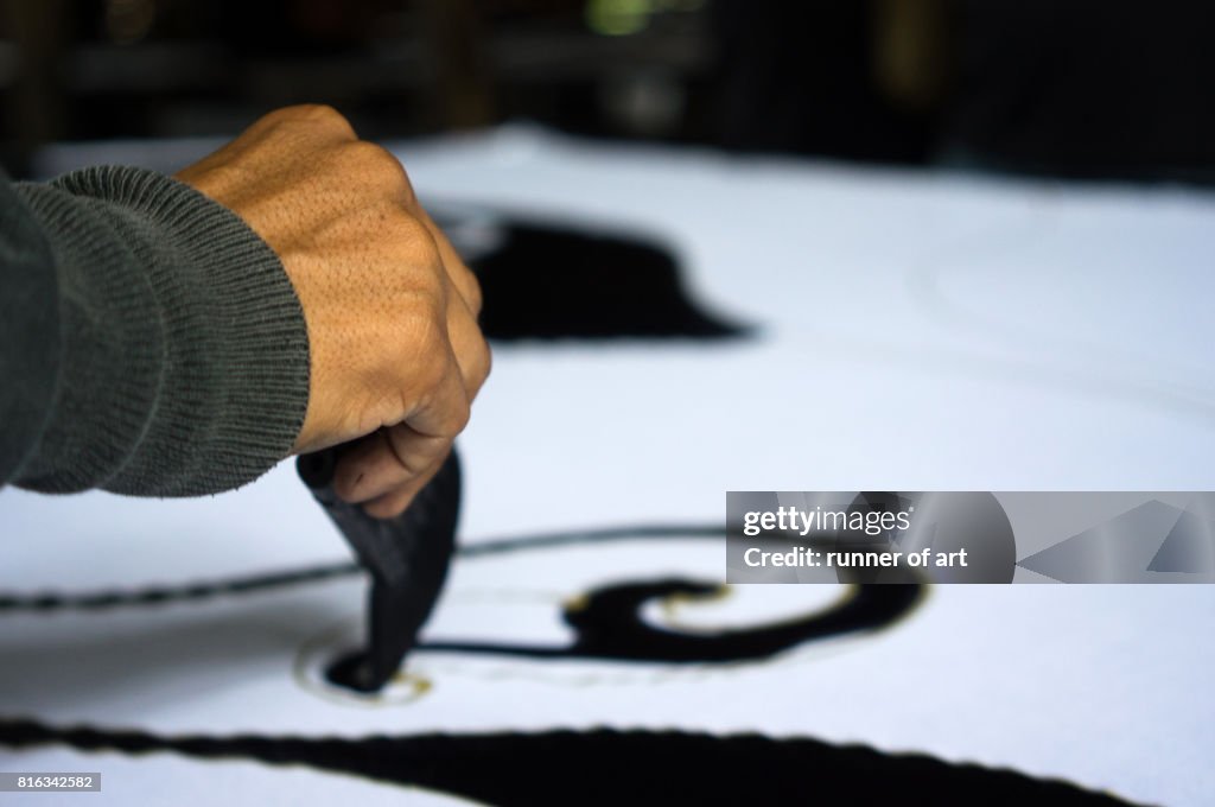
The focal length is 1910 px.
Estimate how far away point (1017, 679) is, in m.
0.617
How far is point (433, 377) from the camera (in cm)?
54.4
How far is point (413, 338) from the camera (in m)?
0.536
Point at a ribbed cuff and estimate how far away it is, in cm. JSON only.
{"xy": [196, 342], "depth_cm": 50.0}
